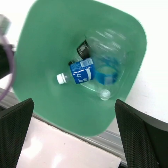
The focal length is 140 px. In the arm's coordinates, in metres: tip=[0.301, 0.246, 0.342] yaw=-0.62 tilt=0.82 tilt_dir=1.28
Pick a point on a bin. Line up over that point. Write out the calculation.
Bin: pixel (44, 42)
Spot straight below the gripper: (109, 80)
Gap right in the image: about -0.125 m
Gap up in the image: about 0.095 m
Image right, in the arm's axes = (cos(yaw), sin(yaw)) = (cos(-0.62), sin(-0.62)) = (0.814, -0.581)
Image up, in the arm's axes = (-sin(yaw), cos(yaw)) = (0.581, 0.814)
Move = gap right * image right + gap up * image up = -0.125 * (0.814, -0.581) + 0.095 * (0.581, 0.814) = (-0.047, 0.150) m
New position = tip + move = (0.301, 0.246) + (-0.047, 0.150) = (0.254, 0.396) m
Length of the move = sqrt((-0.047)^2 + 0.150^2) = 0.157 m
Lined up before moving (within 0.02 m)? 0.157 >= 0.02, so no
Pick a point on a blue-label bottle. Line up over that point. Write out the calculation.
Blue-label bottle: pixel (80, 74)
Spot straight below the gripper: (109, 80)
Gap right in the image: about -0.073 m
Gap up in the image: about 0.021 m
Image right, in the arm's axes = (cos(yaw), sin(yaw)) = (cos(-0.62), sin(-0.62)) = (0.814, -0.581)
Image up, in the arm's axes = (-sin(yaw), cos(yaw)) = (0.581, 0.814)
Move = gap right * image right + gap up * image up = -0.073 * (0.814, -0.581) + 0.021 * (0.581, 0.814) = (-0.047, 0.060) m
New position = tip + move = (0.301, 0.246) + (-0.047, 0.060) = (0.254, 0.306) m
Length of the move = sqrt((-0.047)^2 + 0.060^2) = 0.076 m
Lined up before moving (within 0.02 m)? 0.076 >= 0.02, so no
